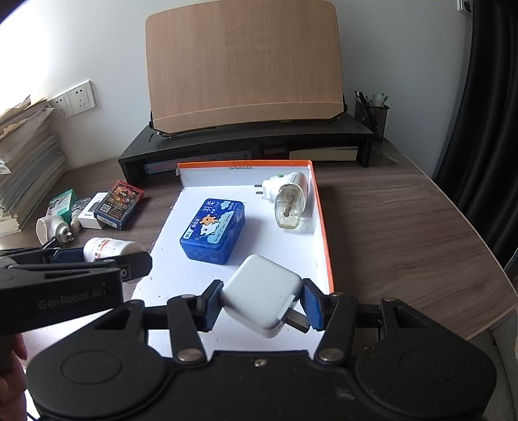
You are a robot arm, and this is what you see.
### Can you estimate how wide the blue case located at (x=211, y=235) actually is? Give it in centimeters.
6.3 cm

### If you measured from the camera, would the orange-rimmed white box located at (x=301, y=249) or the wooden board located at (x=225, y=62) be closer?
the orange-rimmed white box

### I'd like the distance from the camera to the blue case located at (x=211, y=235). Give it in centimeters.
28.4 cm

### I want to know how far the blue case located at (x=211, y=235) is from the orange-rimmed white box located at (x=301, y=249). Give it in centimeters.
11.4 cm

